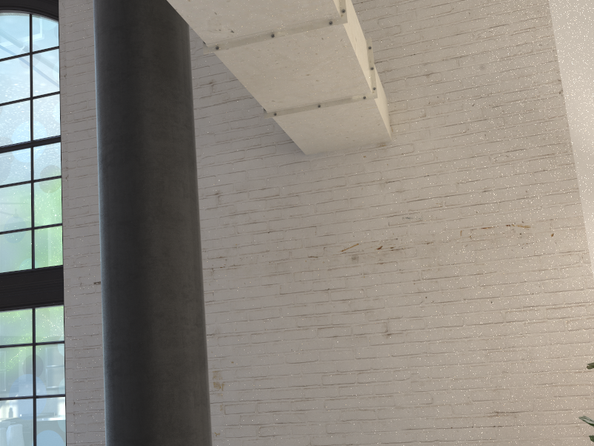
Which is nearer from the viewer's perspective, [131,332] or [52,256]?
[131,332]

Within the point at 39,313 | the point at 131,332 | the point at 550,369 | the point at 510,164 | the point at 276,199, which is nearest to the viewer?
the point at 131,332

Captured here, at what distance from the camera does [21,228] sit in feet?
17.9

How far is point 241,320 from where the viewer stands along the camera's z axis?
4482 mm

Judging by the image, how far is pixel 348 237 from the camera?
4.39m

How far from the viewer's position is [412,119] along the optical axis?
174 inches

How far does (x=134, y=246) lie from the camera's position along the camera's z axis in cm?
320

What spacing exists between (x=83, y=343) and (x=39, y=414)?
2.85 feet

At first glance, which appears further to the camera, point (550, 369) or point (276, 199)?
point (276, 199)

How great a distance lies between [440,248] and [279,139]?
1348 millimetres

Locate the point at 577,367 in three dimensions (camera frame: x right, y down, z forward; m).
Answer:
(1.64, 0.85, 3.90)

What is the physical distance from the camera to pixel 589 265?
3985 millimetres

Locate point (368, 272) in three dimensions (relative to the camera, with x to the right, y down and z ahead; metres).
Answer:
(0.47, 0.33, 4.31)

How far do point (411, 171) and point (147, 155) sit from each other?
6.03 ft

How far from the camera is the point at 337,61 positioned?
10.4ft

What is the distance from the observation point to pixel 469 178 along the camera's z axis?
4.25 metres

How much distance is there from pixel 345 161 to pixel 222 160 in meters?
0.90

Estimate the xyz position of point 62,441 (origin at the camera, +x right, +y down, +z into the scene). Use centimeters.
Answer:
(-183, 170, 502)

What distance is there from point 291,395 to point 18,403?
7.88 feet

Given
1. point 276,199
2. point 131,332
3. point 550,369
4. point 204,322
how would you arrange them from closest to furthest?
point 131,332 → point 204,322 → point 550,369 → point 276,199

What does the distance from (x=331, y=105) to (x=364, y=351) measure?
1.60m

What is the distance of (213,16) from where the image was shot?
265 cm

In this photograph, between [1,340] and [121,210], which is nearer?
[121,210]
